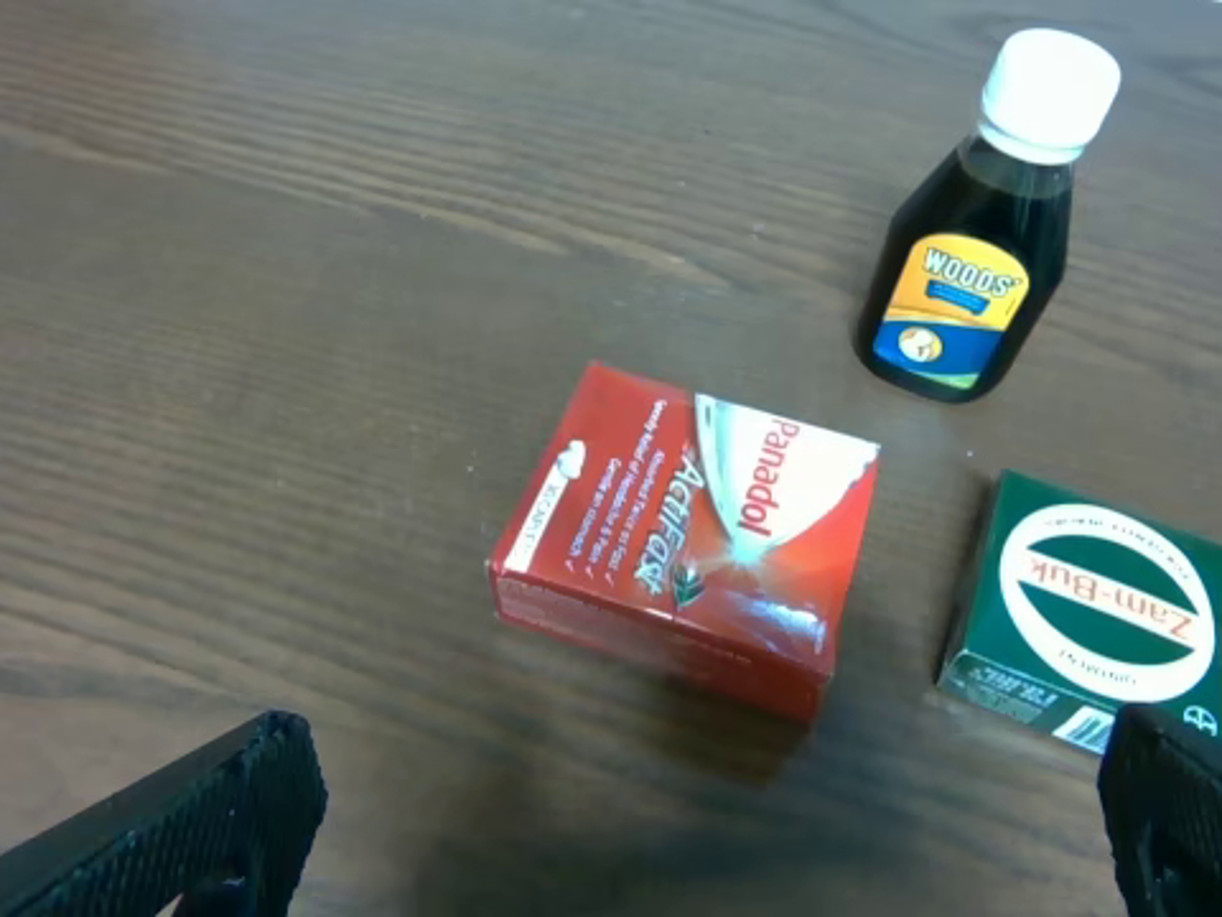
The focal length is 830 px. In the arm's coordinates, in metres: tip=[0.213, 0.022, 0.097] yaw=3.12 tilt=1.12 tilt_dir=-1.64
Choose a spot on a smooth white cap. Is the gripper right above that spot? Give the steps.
Smooth white cap: pixel (1055, 75)
Going straight down, the gripper lands at: (631, 915)
Gap right in the picture ≈ 0.089 m
Gap up in the picture ≈ 0.168 m
Picture right, in the arm's axes = (cos(yaw), sin(yaw)) = (cos(3.12), sin(3.12)) = (-1.000, 0.022)
Picture up, in the arm's axes = (-sin(yaw), cos(yaw)) = (-0.022, -1.000)
Move = gap right * picture right + gap up * picture up = 0.089 * (-1.000, 0.022) + 0.168 * (-0.022, -1.000) = (-0.093, -0.166) m
Goal = tip + move = (0.213, 0.022) + (-0.093, -0.166) = (0.120, -0.144) m
Length of the move = sqrt((-0.093)^2 + (-0.166)^2) = 0.190 m
Lined up (within 0.02 m)? 0.190 >= 0.02, so no
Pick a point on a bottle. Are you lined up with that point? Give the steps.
Bottle: pixel (971, 266)
Going straight down, the gripper lands at: (631, 915)
Gap right in the picture ≈ 0.086 m
Gap up in the picture ≈ 0.159 m
Picture right, in the arm's axes = (cos(yaw), sin(yaw)) = (cos(3.12), sin(3.12)) = (-1.000, 0.022)
Picture up, in the arm's axes = (-sin(yaw), cos(yaw)) = (-0.022, -1.000)
Move = gap right * picture right + gap up * picture up = 0.086 * (-1.000, 0.022) + 0.159 * (-0.022, -1.000) = (-0.089, -0.157) m
Goal = tip + move = (0.213, 0.022) + (-0.089, -0.157) = (0.124, -0.135) m
Length of the move = sqrt((-0.089)^2 + (-0.157)^2) = 0.180 m
Lined up (within 0.02 m)? 0.180 >= 0.02, so no
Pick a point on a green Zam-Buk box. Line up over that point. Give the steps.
Green Zam-Buk box: pixel (1088, 635)
Going straight down, the gripper lands at: (631, 915)
Gap right in the picture ≈ 0.110 m
Gap up in the picture ≈ 0.060 m
Picture right, in the arm's axes = (cos(yaw), sin(yaw)) = (cos(3.12), sin(3.12)) = (-1.000, 0.022)
Picture up, in the arm's axes = (-sin(yaw), cos(yaw)) = (-0.022, -1.000)
Move = gap right * picture right + gap up * picture up = 0.110 * (-1.000, 0.022) + 0.060 * (-0.022, -1.000) = (-0.111, -0.058) m
Goal = tip + move = (0.213, 0.022) + (-0.111, -0.058) = (0.102, -0.036) m
Length of the move = sqrt((-0.111)^2 + (-0.058)^2) = 0.125 m
Lined up to begin with (within 0.02 m)? 0.125 >= 0.02, so no
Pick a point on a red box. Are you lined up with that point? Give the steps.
Red box: pixel (675, 551)
Going straight down, the gripper lands at: (631, 915)
Gap right in the picture ≈ 0.005 m
Gap up in the picture ≈ 0.075 m
Picture right, in the arm's axes = (cos(yaw), sin(yaw)) = (cos(3.12), sin(3.12)) = (-1.000, 0.022)
Picture up, in the arm's axes = (-sin(yaw), cos(yaw)) = (-0.022, -1.000)
Move = gap right * picture right + gap up * picture up = 0.005 * (-1.000, 0.022) + 0.075 * (-0.022, -1.000) = (-0.007, -0.075) m
Goal = tip + move = (0.213, 0.022) + (-0.007, -0.075) = (0.206, -0.053) m
Length of the move = sqrt((-0.007)^2 + (-0.075)^2) = 0.075 m
Lined up (within 0.02 m)? 0.075 >= 0.02, so no
